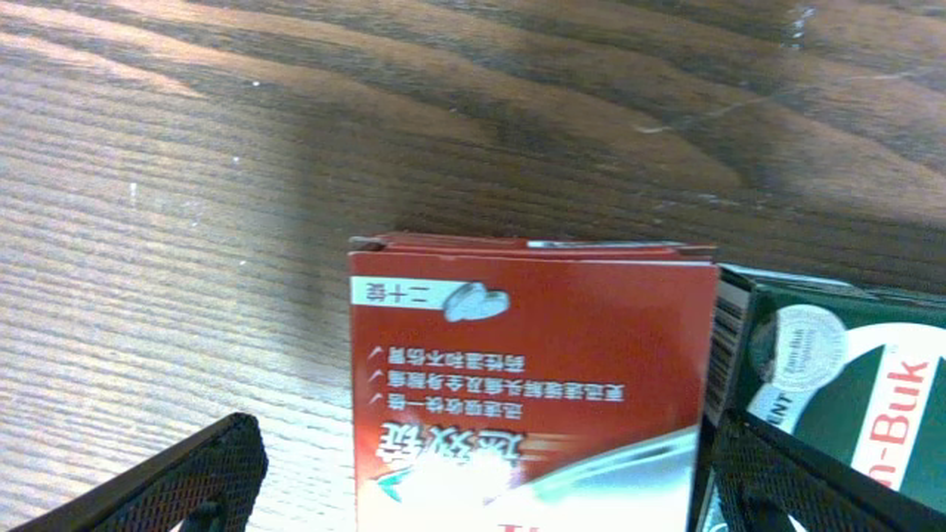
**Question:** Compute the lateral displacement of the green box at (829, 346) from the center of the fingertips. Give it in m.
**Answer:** Should be 0.074 metres to the right.

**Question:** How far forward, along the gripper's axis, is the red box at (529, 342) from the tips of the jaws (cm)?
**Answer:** Around 0.6 centimetres to go.

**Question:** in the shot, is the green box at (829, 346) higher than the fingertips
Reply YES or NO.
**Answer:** YES.

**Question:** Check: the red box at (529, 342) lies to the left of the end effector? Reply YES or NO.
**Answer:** NO

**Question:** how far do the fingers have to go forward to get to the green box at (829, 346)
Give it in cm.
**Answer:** Still 1.1 centimetres.

